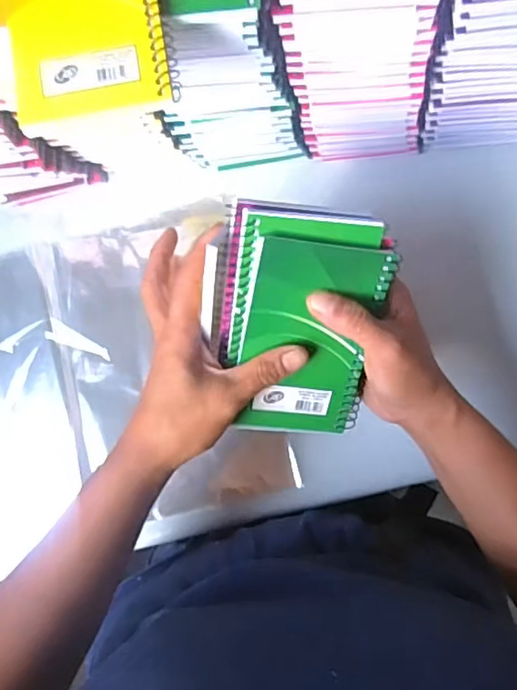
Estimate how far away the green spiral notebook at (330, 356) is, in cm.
35.1
